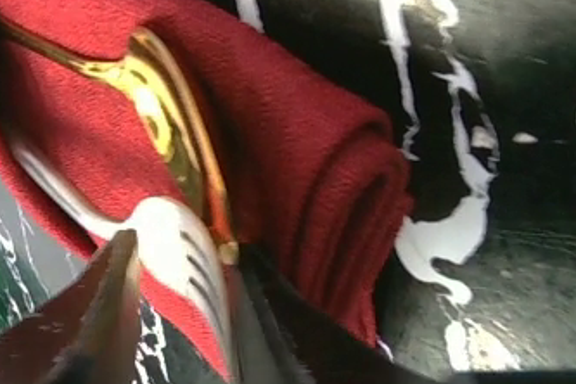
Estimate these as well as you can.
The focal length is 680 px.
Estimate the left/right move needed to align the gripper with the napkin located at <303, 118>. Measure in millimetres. right: 22 mm
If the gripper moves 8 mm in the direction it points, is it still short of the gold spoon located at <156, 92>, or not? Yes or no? yes
